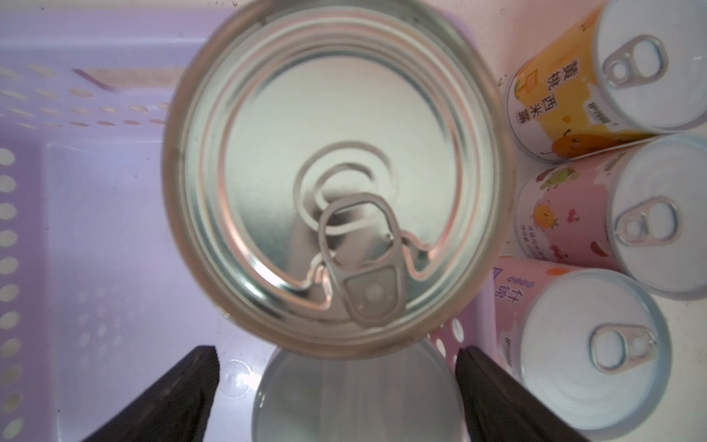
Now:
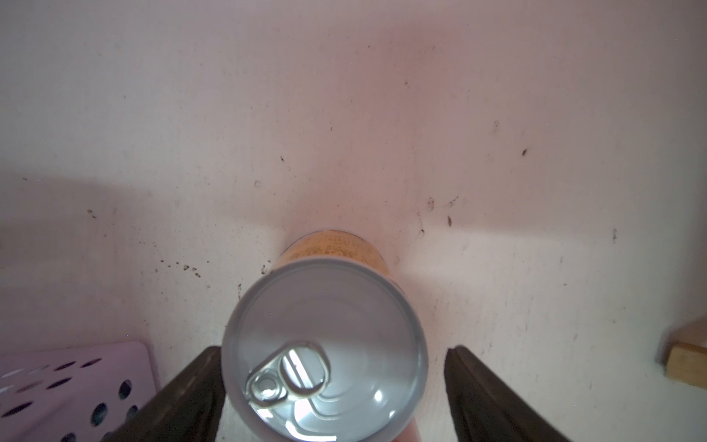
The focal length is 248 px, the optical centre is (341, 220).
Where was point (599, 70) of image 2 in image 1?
out of view
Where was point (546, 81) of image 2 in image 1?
out of view
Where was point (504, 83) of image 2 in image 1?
out of view
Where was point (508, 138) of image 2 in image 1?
out of view
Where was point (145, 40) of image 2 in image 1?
out of view
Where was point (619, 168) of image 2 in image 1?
out of view
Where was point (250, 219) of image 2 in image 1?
[498, 38]
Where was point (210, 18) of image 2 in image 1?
out of view
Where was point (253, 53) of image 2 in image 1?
out of view
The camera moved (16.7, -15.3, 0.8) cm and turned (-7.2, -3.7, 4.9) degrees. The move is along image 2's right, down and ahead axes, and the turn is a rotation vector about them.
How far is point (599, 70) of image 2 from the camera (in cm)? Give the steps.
In image 1: out of view, so can't triangulate
Estimated depth ≈ 13.5 cm
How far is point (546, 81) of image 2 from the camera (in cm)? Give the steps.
In image 1: out of view, so can't triangulate
Estimated depth ≈ 13.6 cm
